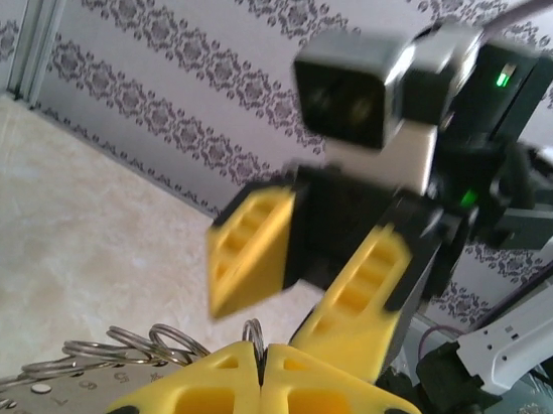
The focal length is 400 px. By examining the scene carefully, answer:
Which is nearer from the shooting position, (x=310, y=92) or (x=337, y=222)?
(x=310, y=92)

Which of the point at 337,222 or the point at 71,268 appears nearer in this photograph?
the point at 337,222

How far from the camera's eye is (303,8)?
613mm

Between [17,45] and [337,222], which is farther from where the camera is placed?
[17,45]

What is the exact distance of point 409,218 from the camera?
0.548 ft

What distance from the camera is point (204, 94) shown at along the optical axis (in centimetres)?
68.5

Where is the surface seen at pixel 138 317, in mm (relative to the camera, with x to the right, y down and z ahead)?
(-160, 128, 446)

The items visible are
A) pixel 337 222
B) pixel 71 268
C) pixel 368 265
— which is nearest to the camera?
pixel 368 265

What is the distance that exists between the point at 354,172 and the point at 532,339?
1.257 feet

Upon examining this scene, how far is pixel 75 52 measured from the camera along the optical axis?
0.671 meters

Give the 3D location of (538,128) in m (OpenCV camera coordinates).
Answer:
(0.428, -0.128, 0.667)

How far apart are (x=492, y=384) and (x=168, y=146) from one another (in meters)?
0.616

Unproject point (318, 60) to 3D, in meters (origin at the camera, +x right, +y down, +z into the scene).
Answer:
(0.016, -0.056, 0.156)

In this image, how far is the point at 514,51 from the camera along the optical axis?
207 millimetres

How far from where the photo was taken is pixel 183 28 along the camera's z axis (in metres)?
0.641

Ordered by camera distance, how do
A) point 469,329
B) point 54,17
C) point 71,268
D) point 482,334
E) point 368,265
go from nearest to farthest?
point 368,265
point 71,268
point 482,334
point 54,17
point 469,329

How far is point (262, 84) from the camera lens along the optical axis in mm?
669

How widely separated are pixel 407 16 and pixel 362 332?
1.961 ft

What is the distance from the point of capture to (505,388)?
1.511 feet

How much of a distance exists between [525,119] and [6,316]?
1.479 ft

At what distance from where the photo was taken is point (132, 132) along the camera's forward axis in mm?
728

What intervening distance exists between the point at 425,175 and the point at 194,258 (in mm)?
450

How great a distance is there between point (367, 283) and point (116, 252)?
1.411ft
